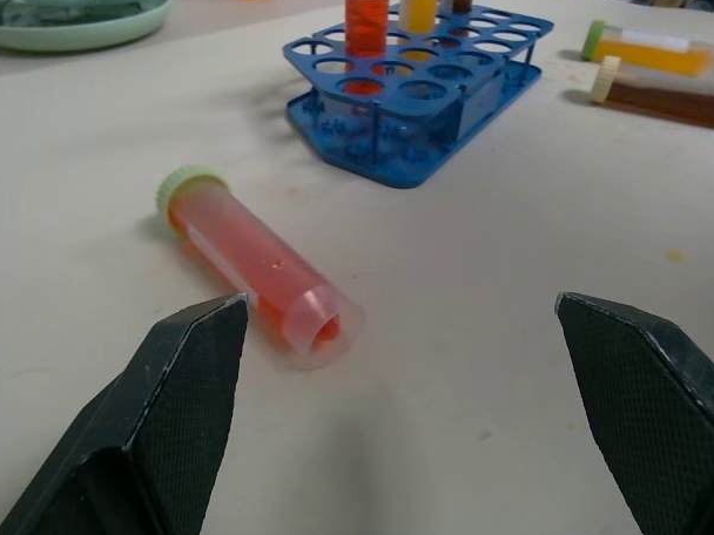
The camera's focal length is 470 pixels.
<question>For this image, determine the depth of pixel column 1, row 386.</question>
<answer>around 16 cm</answer>
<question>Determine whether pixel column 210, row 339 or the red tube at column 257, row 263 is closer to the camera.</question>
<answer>pixel column 210, row 339</answer>
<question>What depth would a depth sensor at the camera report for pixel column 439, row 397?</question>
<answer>around 16 cm</answer>
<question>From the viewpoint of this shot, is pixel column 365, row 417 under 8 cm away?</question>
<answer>nope</answer>
